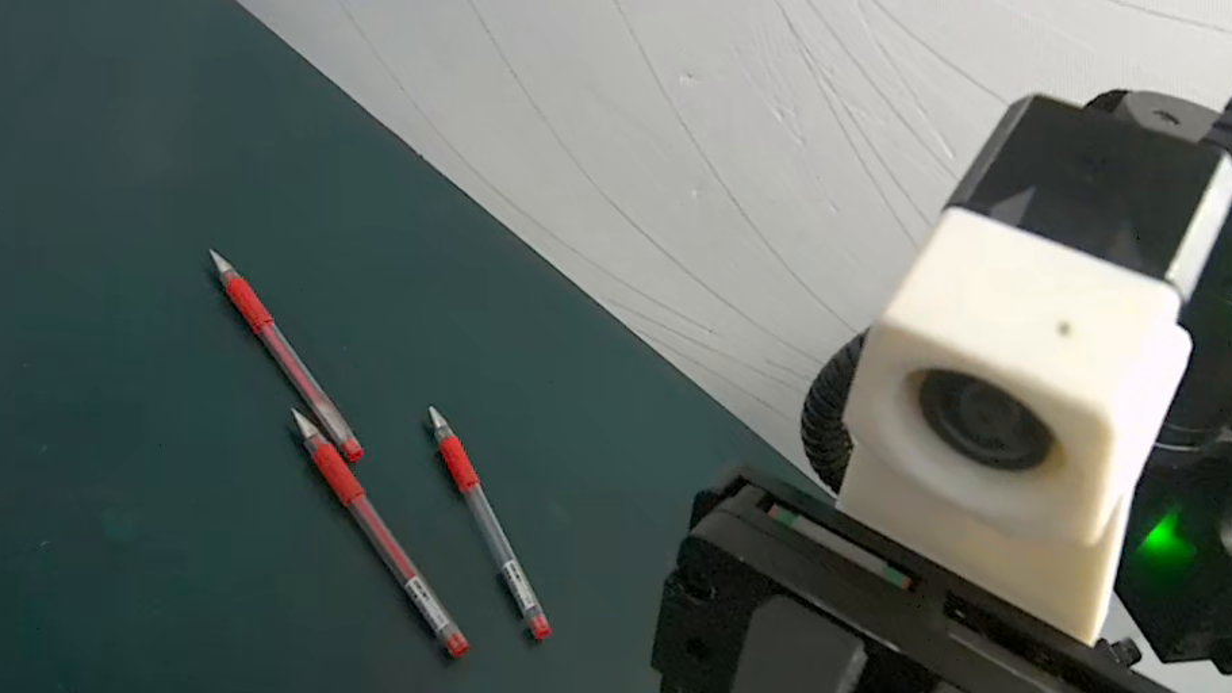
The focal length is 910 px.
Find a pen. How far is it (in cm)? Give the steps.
Position in the image: (451, 447)
Edge pixels: (429, 407), (544, 637)
Size in the image = √((544 − 429)² + (637 − 407)²) = 257 px
Real size ≈ 13.2 cm
Distance from the camera = focal length × real size / size in the image = 910 × 13.2 / 257 = 46.7 cm
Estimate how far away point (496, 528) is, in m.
0.443
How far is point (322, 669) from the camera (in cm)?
34.7
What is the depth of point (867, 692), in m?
0.168
